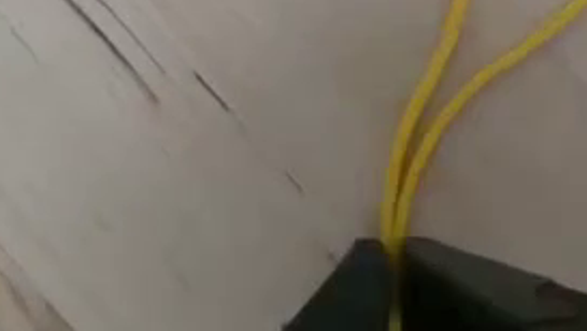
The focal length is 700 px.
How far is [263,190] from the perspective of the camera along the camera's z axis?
0.109m

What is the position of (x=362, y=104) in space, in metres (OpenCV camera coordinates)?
(0.011, -0.009, 0.106)

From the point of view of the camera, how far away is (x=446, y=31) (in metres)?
0.104

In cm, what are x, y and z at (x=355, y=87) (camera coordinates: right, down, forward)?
(1.0, -1.2, 10.6)

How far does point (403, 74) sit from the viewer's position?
0.105 metres

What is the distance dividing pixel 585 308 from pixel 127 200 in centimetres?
7.0

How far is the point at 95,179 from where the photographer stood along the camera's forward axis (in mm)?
110

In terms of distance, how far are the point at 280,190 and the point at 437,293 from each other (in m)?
0.034

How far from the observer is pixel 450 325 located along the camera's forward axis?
0.261 feet

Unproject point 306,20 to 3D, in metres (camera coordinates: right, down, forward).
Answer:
(0.002, -0.022, 0.106)

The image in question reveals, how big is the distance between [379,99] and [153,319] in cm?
5.0

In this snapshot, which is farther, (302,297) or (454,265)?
(302,297)

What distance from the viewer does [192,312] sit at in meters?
0.111

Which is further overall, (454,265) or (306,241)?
(306,241)

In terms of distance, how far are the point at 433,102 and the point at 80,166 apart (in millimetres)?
56

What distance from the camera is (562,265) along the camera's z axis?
0.350 ft

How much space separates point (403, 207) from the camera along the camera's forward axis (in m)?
0.107

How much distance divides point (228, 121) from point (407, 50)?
0.029m

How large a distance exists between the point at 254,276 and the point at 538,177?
4.7 cm

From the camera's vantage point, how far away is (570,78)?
0.104m
